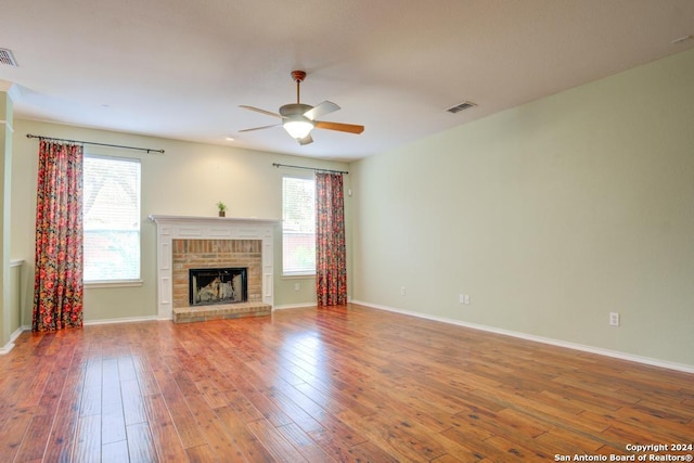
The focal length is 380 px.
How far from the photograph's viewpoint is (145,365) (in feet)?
11.7

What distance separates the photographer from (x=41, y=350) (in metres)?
4.07

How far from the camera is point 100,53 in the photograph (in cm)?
341

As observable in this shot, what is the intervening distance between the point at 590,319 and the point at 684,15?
279 centimetres

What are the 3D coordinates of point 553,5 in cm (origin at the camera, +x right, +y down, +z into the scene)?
(150, -163, 276)

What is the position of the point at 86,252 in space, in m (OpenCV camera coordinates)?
(-3.77, 0.30, 5.50)

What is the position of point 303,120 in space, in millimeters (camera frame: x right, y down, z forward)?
(-401, -1009, 3473)

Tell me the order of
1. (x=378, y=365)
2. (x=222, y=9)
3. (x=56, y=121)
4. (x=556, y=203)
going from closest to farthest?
(x=222, y=9), (x=378, y=365), (x=556, y=203), (x=56, y=121)

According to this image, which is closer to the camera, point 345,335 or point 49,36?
point 49,36

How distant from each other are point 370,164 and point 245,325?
3741 millimetres

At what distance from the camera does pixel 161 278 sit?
5.87 meters

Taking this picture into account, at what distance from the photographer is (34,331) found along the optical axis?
16.4ft

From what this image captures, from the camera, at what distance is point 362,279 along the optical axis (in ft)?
24.4

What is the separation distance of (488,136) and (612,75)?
1507mm

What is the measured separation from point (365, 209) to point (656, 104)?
183 inches

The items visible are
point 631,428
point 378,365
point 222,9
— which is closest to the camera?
point 631,428

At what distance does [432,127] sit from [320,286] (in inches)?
139

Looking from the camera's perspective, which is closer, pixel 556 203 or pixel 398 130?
pixel 556 203

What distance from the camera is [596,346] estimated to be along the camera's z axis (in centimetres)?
395

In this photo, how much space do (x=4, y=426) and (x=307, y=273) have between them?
512 centimetres

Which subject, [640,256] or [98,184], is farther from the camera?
[98,184]

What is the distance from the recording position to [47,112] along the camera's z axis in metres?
4.89

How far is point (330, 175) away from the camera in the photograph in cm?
747
